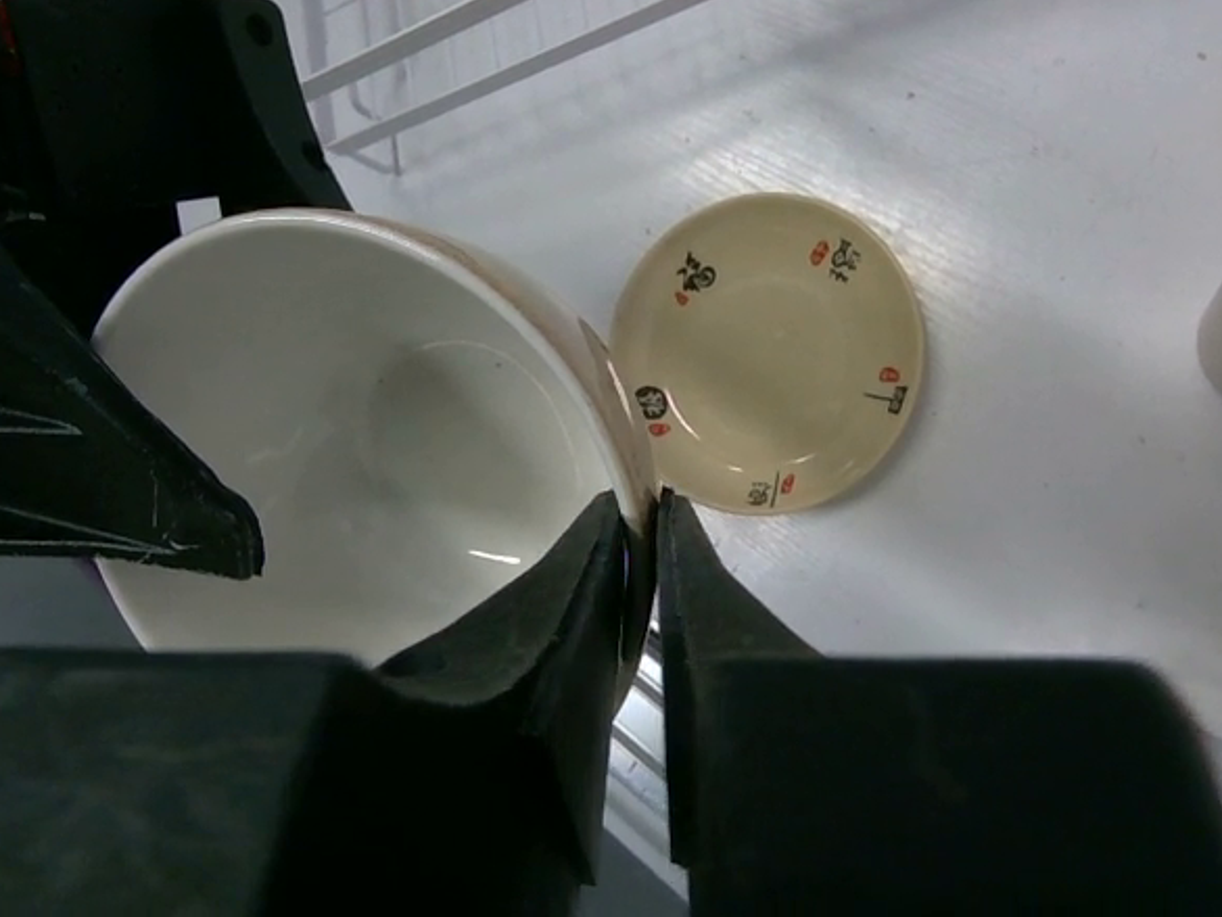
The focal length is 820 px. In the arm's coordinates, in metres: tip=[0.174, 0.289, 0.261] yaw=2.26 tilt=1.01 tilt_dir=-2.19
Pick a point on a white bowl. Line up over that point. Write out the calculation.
White bowl: at (414, 416)
Where the gripper would land: (640, 512)
Offset right in the picture ≈ -0.071 m
Offset up in the picture ≈ 0.021 m
Picture right, in the arm's axes = (cos(yaw), sin(yaw)) = (cos(2.26), sin(2.26)) = (-0.636, 0.772)
Picture up, in the arm's axes = (-sin(yaw), cos(yaw)) = (-0.772, -0.636)
Move = offset right · picture right + offset up · picture up = -0.071 · (-0.636, 0.772) + 0.021 · (-0.772, -0.636) = (0.029, -0.068) m
New position = tip + move = (0.174, 0.289) + (0.029, -0.068) = (0.203, 0.221) m
Length of the move = √(0.029² + (-0.068)²) = 0.074 m
Lined up already (within 0.02 m)? 0.074 ≥ 0.02, so no
